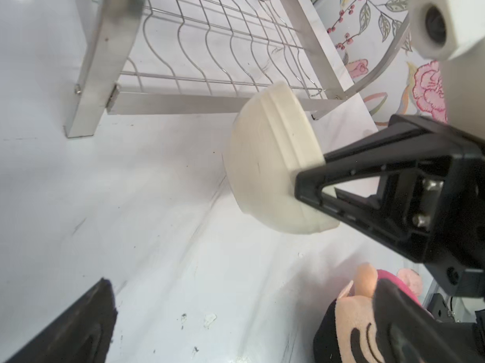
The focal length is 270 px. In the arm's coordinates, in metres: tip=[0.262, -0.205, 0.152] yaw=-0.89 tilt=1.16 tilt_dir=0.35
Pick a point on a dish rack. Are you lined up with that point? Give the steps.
Dish rack: at (184, 52)
Going straight down, the gripper lands at: (122, 316)
Gap right in the picture ≈ 0.010 m
Gap up in the picture ≈ 0.266 m
Picture right, in the arm's axes = (cos(yaw), sin(yaw)) = (cos(-0.89), sin(-0.89)) = (0.629, -0.777)
Picture up, in the arm's axes = (-sin(yaw), cos(yaw)) = (0.777, 0.629)
Move = gap right × picture right + gap up × picture up = 0.010 × (0.629, -0.777) + 0.266 × (0.777, 0.629) = (0.213, 0.160) m
New position = tip + move = (0.262, -0.205) + (0.213, 0.160) = (0.475, -0.045) m
Distance to move = √(0.213² + 0.160²) = 0.266 m
Lined up (within 0.02 m)? 0.266 ≥ 0.02, so no
